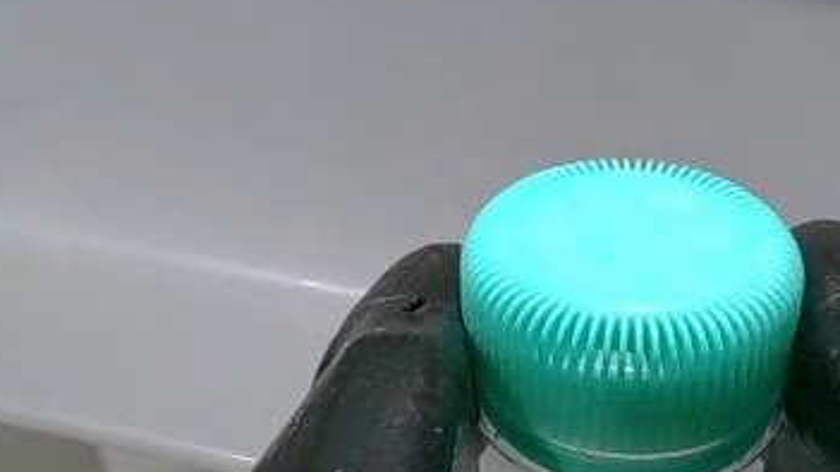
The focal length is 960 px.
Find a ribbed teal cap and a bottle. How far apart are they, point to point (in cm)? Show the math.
Ribbed teal cap: pixel (630, 288), depth ~ 7.7 cm
Bottle: pixel (630, 336), depth ~ 7.3 cm
Offset in the image plane ~ 0.4 cm
Depth offset = 7.7 - 7.3 = 0.4 cm
Total distance = sqrt(offset in the image plane**2 + depth offset**2) = sqrt(0.4**2 + 0.4**2) = 0.6 cm
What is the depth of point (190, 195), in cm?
28.6
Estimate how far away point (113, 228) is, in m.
0.298
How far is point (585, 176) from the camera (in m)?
0.094
